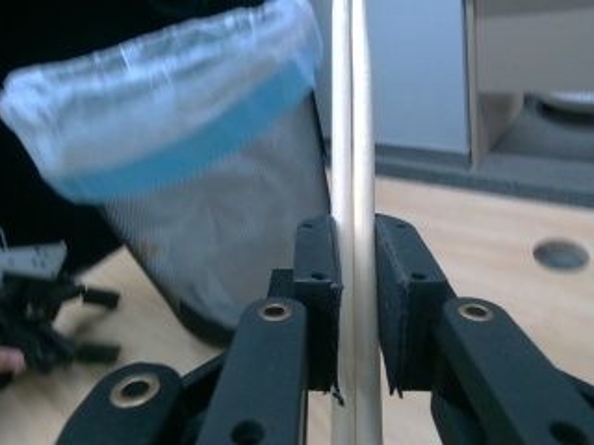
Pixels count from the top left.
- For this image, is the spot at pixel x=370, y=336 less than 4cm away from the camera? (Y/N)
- N
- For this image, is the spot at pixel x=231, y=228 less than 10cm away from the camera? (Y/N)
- N
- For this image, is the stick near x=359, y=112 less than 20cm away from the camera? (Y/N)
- Y
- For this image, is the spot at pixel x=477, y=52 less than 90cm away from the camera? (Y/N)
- N
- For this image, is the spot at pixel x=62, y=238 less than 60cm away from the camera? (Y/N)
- N
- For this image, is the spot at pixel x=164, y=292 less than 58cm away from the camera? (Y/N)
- Y
